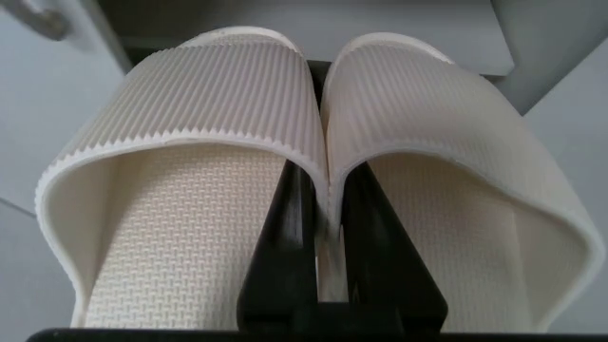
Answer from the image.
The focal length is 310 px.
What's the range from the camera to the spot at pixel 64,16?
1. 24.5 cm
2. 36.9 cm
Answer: 1.
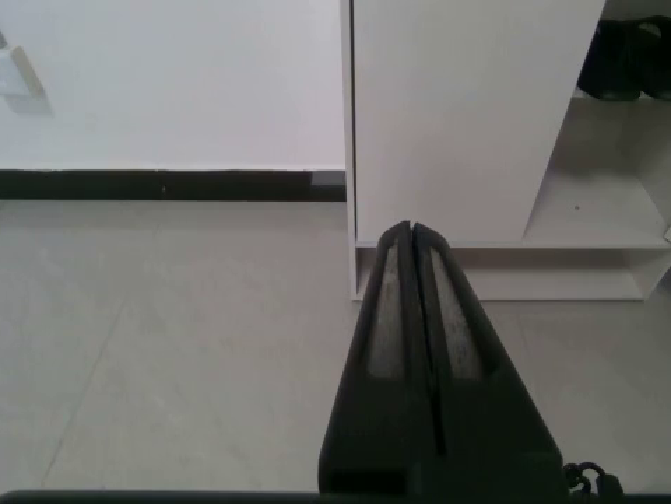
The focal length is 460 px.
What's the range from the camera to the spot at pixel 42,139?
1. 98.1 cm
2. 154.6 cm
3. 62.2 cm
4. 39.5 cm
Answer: 1.
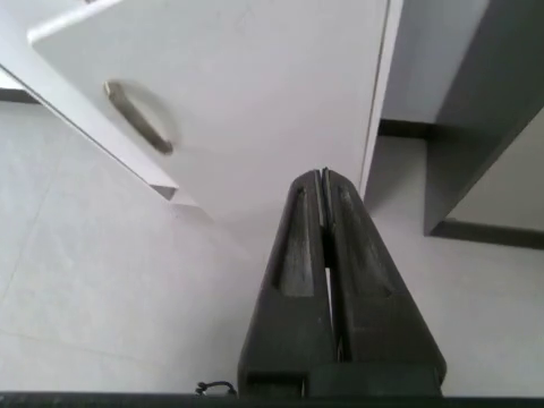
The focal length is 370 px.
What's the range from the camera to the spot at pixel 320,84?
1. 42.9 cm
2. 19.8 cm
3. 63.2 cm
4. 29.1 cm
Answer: 1.
